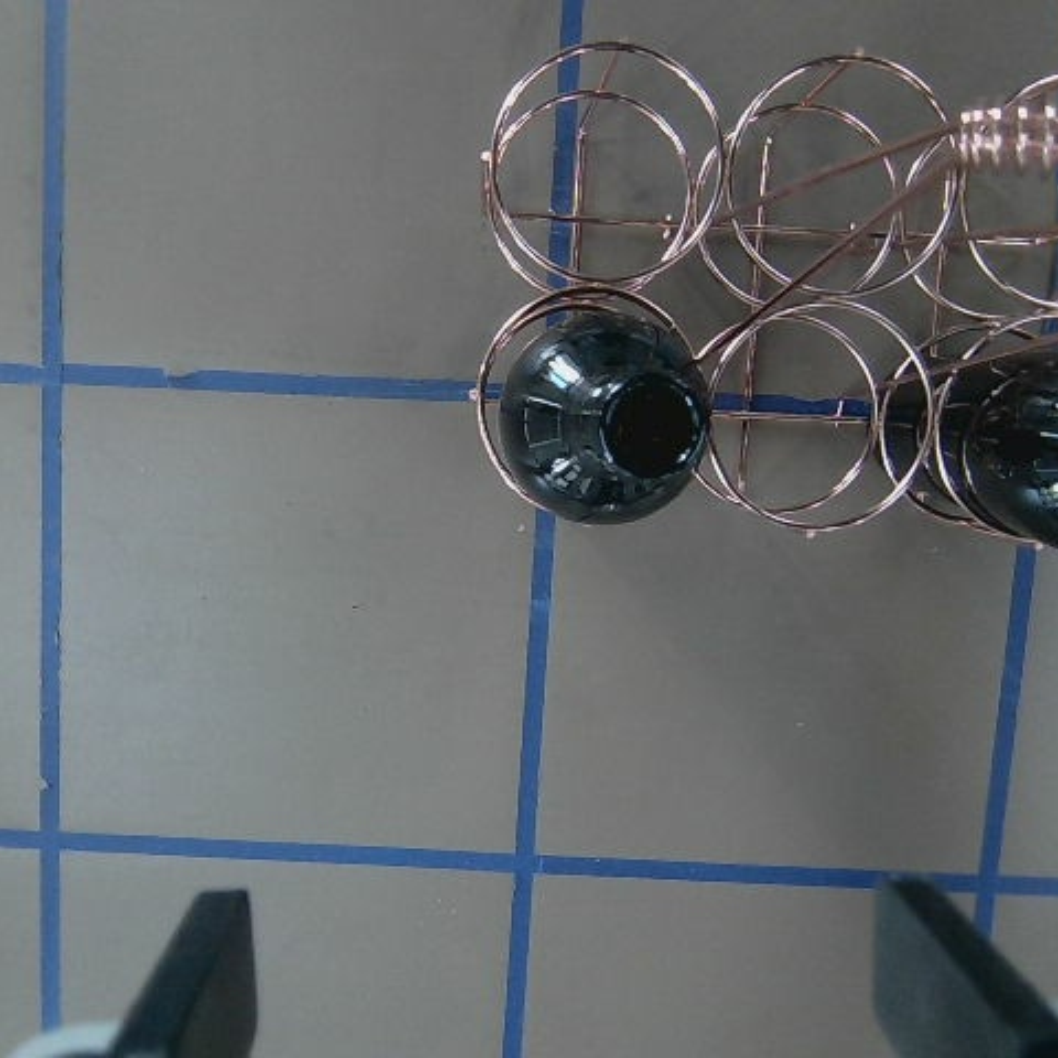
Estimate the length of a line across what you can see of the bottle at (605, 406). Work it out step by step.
Actual size ≈ 7.0 cm
Opposite edges: (605, 311), (605, 521)
Size in the image = 521 - 311 = 210 px
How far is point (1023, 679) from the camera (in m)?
0.512
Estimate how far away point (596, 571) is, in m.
0.507
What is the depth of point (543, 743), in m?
0.518
